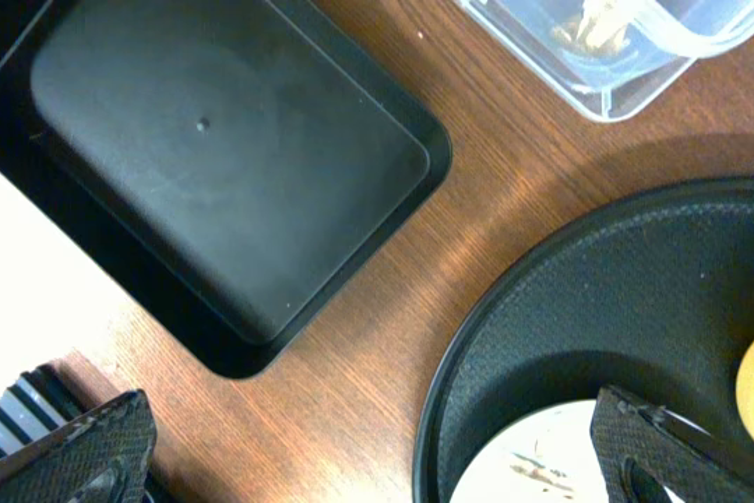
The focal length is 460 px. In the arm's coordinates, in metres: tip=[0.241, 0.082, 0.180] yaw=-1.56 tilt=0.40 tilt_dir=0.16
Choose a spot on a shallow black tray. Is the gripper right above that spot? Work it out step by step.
Shallow black tray: pixel (634, 305)
Spot straight below the gripper: (394, 288)
Gap right in the image ≈ 0.147 m
Gap up in the image ≈ -0.009 m
Image right, in the arm's axes = (cos(yaw), sin(yaw)) = (cos(-1.56), sin(-1.56)) = (0.011, -1.000)
Image up, in the arm's axes = (-sin(yaw), cos(yaw)) = (1.000, 0.011)
Move = gap right · image right + gap up · image up = 0.147 · (0.011, -1.000) + (-0.009) · (1.000, 0.011) = (-0.007, -0.147) m
Goal = tip + move = (0.241, 0.082) + (-0.007, -0.147) = (0.234, -0.065) m
Length of the move = √((-0.007)² + (-0.147)²) = 0.147 m
Lined up (within 0.02 m)? 0.147 ≥ 0.02, so no
